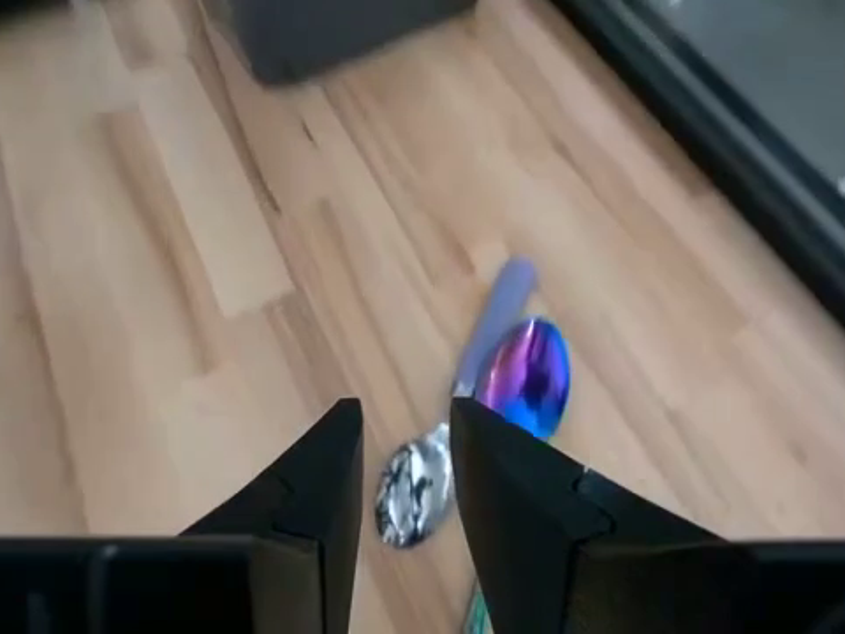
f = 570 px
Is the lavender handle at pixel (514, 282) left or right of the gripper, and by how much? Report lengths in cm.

Right: 7.3 centimetres

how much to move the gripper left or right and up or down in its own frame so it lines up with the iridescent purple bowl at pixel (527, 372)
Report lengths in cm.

Right: 6.6 centimetres; down: 6.0 centimetres

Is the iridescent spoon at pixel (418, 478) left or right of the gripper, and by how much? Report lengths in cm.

Right: 1.6 centimetres

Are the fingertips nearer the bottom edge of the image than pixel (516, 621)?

No

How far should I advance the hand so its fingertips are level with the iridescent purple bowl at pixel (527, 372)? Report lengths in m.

0.145 metres

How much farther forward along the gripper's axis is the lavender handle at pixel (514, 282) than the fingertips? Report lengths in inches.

8.0 inches

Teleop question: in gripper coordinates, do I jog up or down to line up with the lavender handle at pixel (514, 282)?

Down

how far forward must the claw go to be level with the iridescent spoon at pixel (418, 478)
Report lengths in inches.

5.1 inches

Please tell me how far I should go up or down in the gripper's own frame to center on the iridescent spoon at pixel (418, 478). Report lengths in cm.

Down: 10.8 centimetres

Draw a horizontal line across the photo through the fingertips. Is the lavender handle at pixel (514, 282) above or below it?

Above

